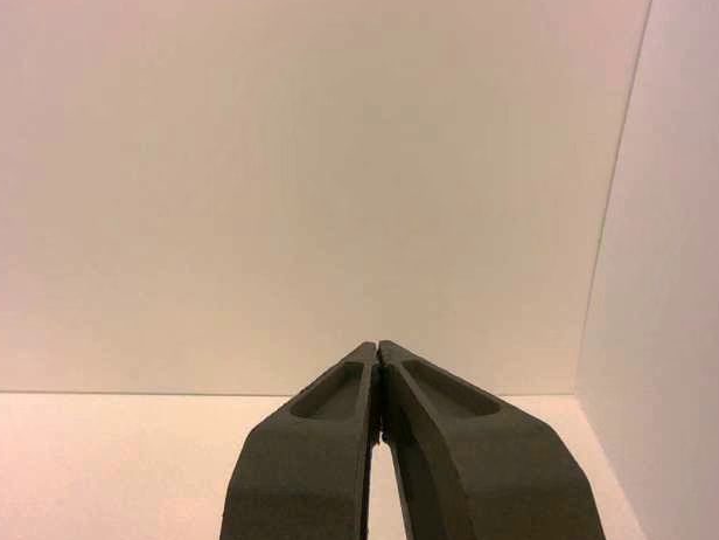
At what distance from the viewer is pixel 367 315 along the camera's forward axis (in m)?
0.564

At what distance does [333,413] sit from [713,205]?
393 mm

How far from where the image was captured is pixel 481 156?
49.0cm

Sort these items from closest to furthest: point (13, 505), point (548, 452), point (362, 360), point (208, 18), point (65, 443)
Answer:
point (548, 452), point (362, 360), point (208, 18), point (13, 505), point (65, 443)

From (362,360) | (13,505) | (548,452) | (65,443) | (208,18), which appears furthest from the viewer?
(65,443)

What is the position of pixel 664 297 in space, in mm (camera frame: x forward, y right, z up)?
(427, 261, -24)

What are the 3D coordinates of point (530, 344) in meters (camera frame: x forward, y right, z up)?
(0.580, 0.199, -0.086)

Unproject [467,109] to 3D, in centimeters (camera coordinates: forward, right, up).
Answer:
(47.2, 10.2, 15.2)

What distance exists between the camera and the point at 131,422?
0.600 m

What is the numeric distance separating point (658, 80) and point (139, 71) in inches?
18.15

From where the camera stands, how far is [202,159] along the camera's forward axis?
1.609 feet

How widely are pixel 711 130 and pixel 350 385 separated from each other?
392 mm

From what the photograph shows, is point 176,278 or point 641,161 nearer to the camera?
point 641,161

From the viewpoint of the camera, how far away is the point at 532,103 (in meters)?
0.470

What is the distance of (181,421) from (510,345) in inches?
16.02

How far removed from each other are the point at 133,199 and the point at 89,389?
0.890 ft

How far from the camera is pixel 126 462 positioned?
22.01 inches

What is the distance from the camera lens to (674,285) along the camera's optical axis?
0.415 m

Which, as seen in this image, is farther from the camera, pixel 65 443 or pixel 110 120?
pixel 65 443

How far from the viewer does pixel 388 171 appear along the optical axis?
49.7 centimetres

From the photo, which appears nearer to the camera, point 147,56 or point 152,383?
point 147,56

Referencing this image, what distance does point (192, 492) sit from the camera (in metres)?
0.527

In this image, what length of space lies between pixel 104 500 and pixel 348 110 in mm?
481
